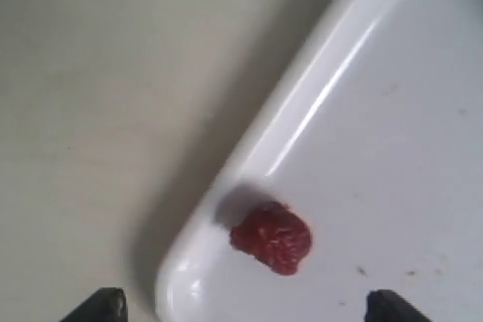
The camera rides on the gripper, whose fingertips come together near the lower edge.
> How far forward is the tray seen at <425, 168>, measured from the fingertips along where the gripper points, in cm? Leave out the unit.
7.3
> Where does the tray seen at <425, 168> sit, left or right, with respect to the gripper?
right
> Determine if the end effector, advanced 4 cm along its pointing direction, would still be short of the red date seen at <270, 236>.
yes
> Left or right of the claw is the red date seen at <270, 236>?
right
